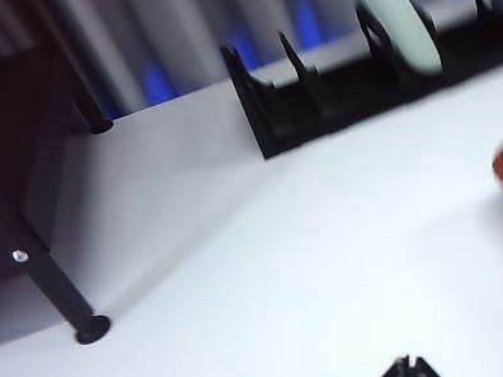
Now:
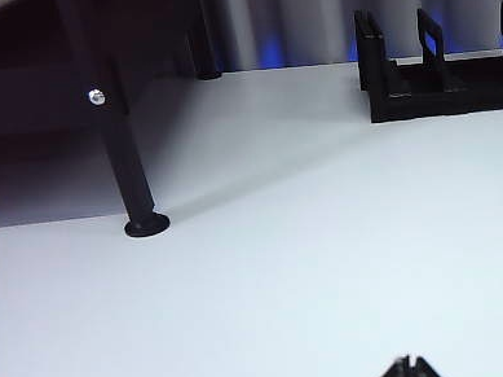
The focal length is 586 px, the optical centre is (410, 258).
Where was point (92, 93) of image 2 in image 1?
[15, 254]
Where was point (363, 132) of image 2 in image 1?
[260, 171]
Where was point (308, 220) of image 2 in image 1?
[227, 290]
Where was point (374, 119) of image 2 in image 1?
[266, 155]
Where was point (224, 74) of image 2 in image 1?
[116, 121]
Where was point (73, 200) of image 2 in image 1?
[21, 312]
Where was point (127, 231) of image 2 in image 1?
[77, 340]
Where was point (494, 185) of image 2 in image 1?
[377, 215]
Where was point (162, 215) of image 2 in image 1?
[102, 316]
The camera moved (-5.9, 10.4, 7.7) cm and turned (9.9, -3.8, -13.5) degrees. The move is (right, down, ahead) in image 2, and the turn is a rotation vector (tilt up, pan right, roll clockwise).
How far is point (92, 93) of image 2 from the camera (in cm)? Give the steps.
Match in image 1: (15, 254)
Lens distortion: small
With the camera's turn undone = (15, 254) rotated by (-9.9, 3.8, 13.5) degrees = (68, 269)
Shift in y = 269 - 93 = 176 px
Pixels from centre = 269 - 258 = 11 px
Depth = (focal length * move down - pixels from centre * move ahead) / shift = (586 * 10.4 - 11 * 7.7) / 176 = (6094.4 - 84.7) / 176 = 6009.7 / 176 = 34.1 cm
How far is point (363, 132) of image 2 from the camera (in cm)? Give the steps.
Match in image 1: (260, 171)
Lens distortion: small
With the camera's turn undone = (260, 171) rotated by (-9.9, 3.8, 13.5) degrees = (314, 245)
Shift in y = 245 - 132 = 113 px
Pixels from centre = 245 - 258 = -13 px
Depth = (focal length * move down - pixels from centre * move ahead) / shift = (586 * 10.4 - (-13) * 7.7) / 113 = (6094.4 - (-100.1)) / 113 = 6194.5 / 113 = 54.8 cm
